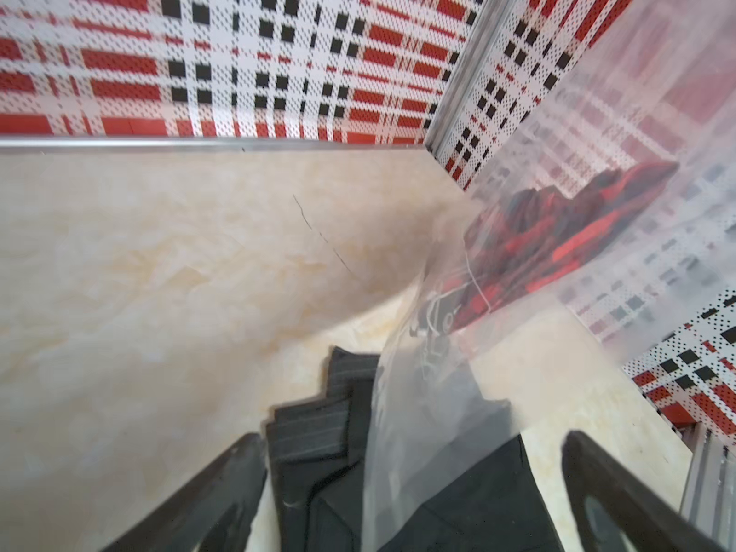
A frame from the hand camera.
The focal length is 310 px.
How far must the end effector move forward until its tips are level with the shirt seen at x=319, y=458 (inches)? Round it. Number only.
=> 4
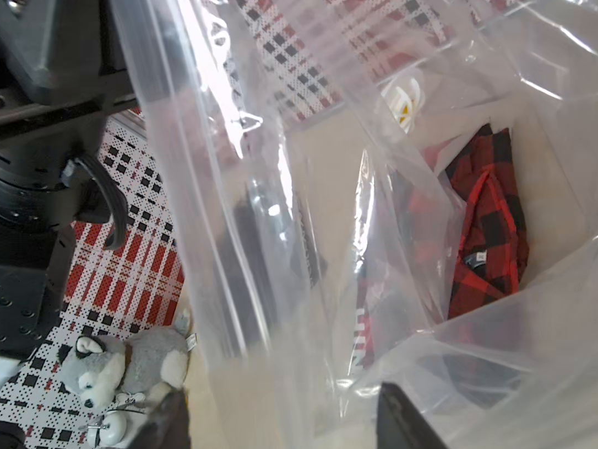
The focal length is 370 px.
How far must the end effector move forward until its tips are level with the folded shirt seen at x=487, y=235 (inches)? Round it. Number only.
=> 12
